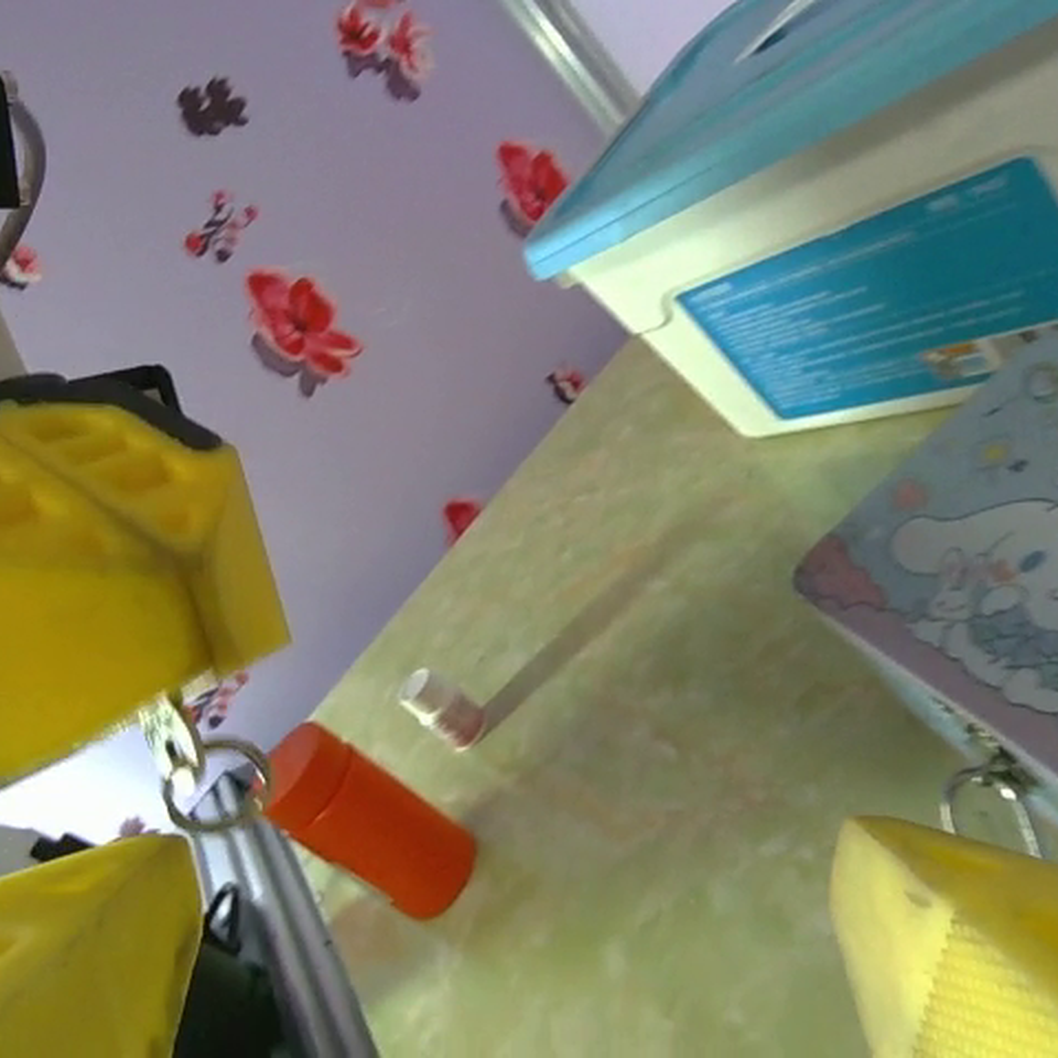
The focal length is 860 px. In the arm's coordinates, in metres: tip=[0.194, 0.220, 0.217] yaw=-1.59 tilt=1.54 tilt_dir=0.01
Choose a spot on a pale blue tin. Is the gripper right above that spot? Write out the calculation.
Pale blue tin: at (1054, 552)
Where the gripper would land: below the picture
Offset right in the picture ≈ 0.088 m
Offset up in the picture ≈ 0.140 m
Picture right, in the arm's axes = (cos(yaw), sin(yaw)) = (cos(-1.59), sin(-1.59)) = (-0.019, -1.000)
Picture up, in the arm's axes = (-sin(yaw), cos(yaw)) = (1.000, -0.019)
Move = offset right × picture right + offset up × picture up = 0.088 × (-0.019, -1.000) + 0.140 × (1.000, -0.019) = (0.138, -0.091) m
Goal = tip + move = (0.194, 0.220) + (0.138, -0.091) = (0.332, 0.129) m
Length of the move = √(0.138² + (-0.091)²) = 0.165 m
Lined up (within 0.02 m)? 0.165 ≥ 0.02, so no
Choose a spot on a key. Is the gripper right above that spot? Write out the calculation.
Key: at (988, 776)
Where the gripper would land: below the picture
Offset right in the picture ≈ 0.038 m
Offset up in the picture ≈ 0.117 m
Picture right, in the arm's axes = (cos(yaw), sin(yaw)) = (cos(-1.59), sin(-1.59)) = (-0.019, -1.000)
Picture up, in the arm's axes = (-sin(yaw), cos(yaw)) = (1.000, -0.019)
Move = offset right × picture right + offset up × picture up = 0.038 × (-0.019, -1.000) + 0.117 × (1.000, -0.019) = (0.116, -0.040) m
Goal = tip + move = (0.194, 0.220) + (0.116, -0.040) = (0.310, 0.180) m
Length of the move = √(0.116² + (-0.040)²) = 0.123 m
Lined up (within 0.02 m)? 0.123 ≥ 0.02, so no
